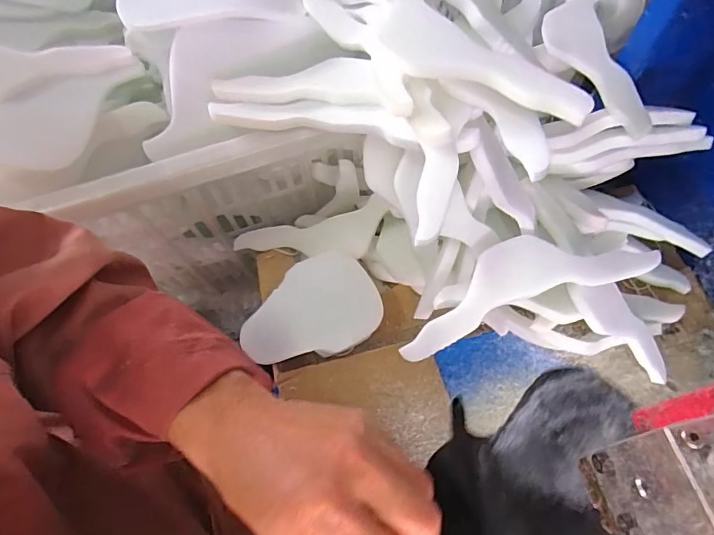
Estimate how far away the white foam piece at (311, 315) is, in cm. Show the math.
Edges: (242, 325), (380, 325)
Actual size ≈ 14.2 cm
Size in pixels = 380 - 242 = 138 px
Focal length ≈ 470 px
Distance from the camera = focal length · actual size / size in pixels = 470 · 14.2 / 138 = 48.4 cm
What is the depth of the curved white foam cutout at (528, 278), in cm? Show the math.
Edges: (400, 351), (657, 251)
Actual size ≈ 25.1 cm
Size in pixels = √((657 - 400)² + (351 - 251)²) = 276 px
Distance from the camera = focal length · actual size / size in pixels = 470 · 25.1 / 276 = 42.7 cm
